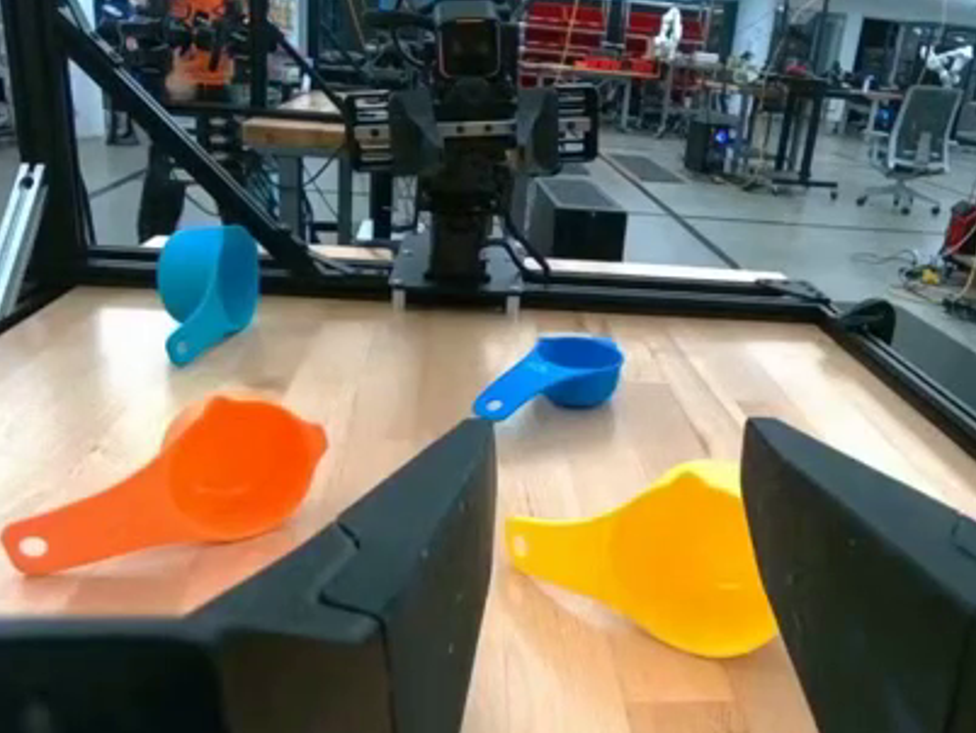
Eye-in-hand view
Prompt: A person facing the same way as the camera: which side of the orange measuring cup at <222, 486> is the handle at <535, 372> on for them, left or right?
Response: Right.

Prompt: Excluding the object nearer the left edge of the view, which one remains, the handle at <535, 372> or the orange measuring cup at <222, 486>?
Response: The handle.

Prompt: If you pan a magnifier upward starting at the photo's bottom edge, which of the handle at <535, 372> or the orange measuring cup at <222, 486> does it pass over first?
Response: The orange measuring cup.

Prompt: If they were exactly equal in size, which would fill less of the frame: the handle at <535, 372> or the yellow cup at <654, 559>?
Response: The handle.

